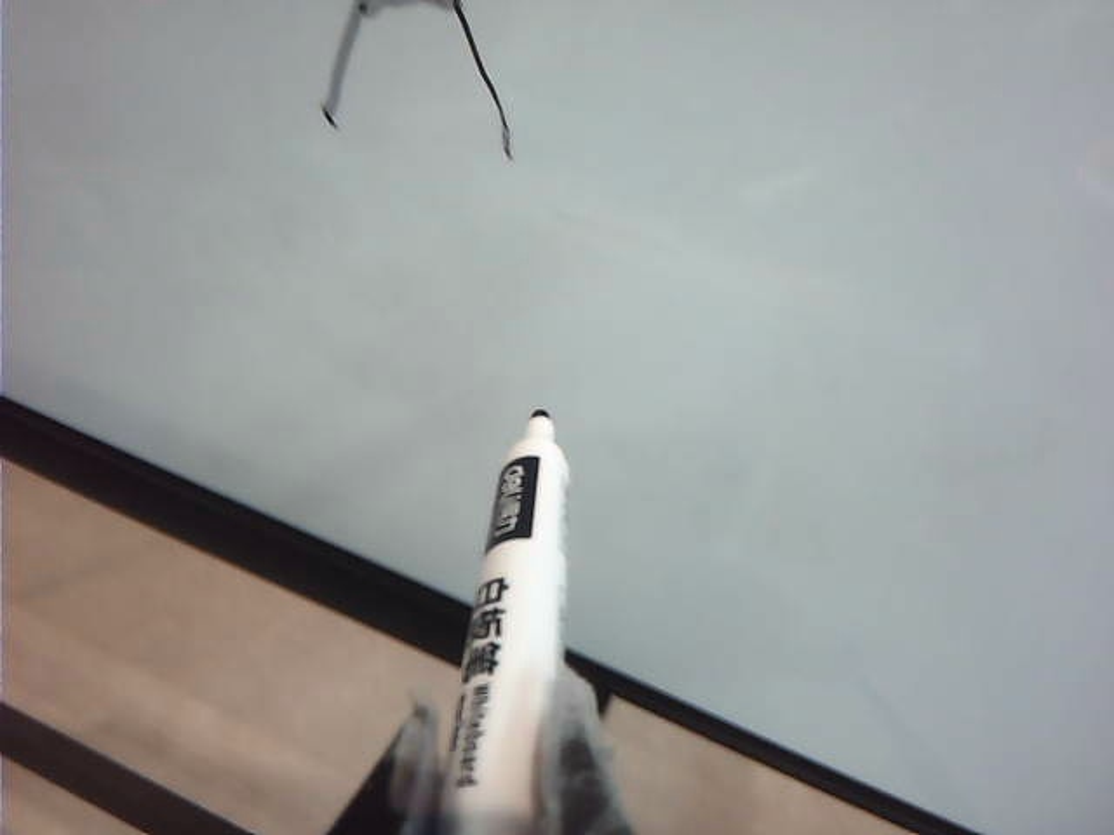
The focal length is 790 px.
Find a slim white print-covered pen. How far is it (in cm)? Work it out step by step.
Pixel: (516, 642)
Edge pixels: (473, 617), (560, 632)
Size in the image = √((560 - 473)² + (632 - 617)²) = 88 px
Actual size ≈ 1.3 cm
Distance from the camera = focal length · actual size / size in the image = 790 · 1.3 / 88 = 11.7 cm
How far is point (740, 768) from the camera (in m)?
0.369
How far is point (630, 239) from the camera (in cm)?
28.8
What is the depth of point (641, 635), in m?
0.362
